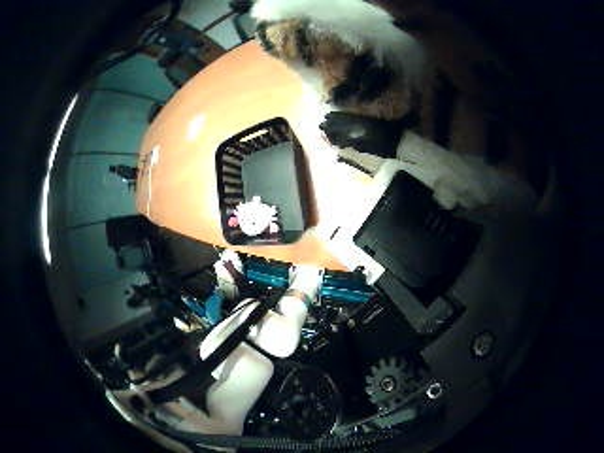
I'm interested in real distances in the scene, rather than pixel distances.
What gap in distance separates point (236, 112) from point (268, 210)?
0.54m

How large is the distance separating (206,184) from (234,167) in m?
0.26

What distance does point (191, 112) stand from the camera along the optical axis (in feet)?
2.22

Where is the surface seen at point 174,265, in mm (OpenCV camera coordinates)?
(-2758, 956, 2409)

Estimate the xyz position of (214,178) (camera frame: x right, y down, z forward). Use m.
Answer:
(-0.419, -0.216, 0.619)

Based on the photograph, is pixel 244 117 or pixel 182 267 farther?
pixel 182 267

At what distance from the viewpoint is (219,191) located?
440 mm

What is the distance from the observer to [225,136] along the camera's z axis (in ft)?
1.89

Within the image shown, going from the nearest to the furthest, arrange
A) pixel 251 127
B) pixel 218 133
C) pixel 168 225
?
pixel 251 127 → pixel 218 133 → pixel 168 225

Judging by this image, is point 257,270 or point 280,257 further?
point 257,270

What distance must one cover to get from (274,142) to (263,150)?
6.3cm

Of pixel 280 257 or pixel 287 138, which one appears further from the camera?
pixel 280 257

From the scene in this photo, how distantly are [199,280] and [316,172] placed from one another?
2723 millimetres

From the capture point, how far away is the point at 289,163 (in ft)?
1.57

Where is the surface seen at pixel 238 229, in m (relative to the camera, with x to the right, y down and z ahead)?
(-0.232, 0.028, 0.520)

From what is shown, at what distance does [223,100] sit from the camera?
570 mm

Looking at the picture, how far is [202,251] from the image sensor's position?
1916 millimetres

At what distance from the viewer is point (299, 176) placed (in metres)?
0.36

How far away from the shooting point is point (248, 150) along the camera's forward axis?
1.626ft

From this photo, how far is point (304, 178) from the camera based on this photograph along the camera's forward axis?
434 millimetres

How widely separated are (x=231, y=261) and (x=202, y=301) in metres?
0.60

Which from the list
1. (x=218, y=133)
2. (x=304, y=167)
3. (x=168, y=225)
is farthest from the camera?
(x=168, y=225)

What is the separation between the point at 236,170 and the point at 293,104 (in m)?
0.35
